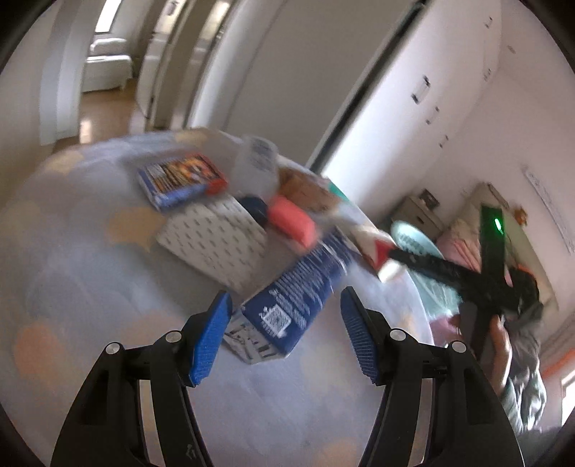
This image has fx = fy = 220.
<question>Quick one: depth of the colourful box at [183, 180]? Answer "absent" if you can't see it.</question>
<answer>20.6 cm</answer>
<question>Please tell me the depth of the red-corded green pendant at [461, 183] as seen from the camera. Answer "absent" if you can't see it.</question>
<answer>absent</answer>
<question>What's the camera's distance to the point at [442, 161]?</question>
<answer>185.8 cm</answer>
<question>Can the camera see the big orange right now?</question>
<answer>No</answer>
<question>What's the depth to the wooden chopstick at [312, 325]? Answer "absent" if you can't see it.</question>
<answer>absent</answer>
